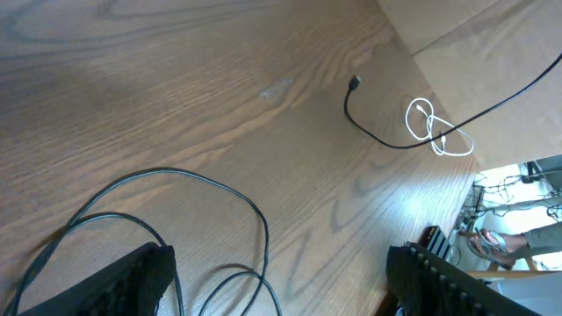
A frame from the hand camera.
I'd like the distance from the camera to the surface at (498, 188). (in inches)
around 100.5 inches

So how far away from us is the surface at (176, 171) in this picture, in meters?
around 0.374 meters

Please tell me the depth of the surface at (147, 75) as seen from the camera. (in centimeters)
around 39.2 centimeters

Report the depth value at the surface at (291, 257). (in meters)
around 0.431 meters

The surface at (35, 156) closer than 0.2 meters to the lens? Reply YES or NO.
NO

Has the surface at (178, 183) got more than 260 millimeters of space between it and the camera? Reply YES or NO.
YES

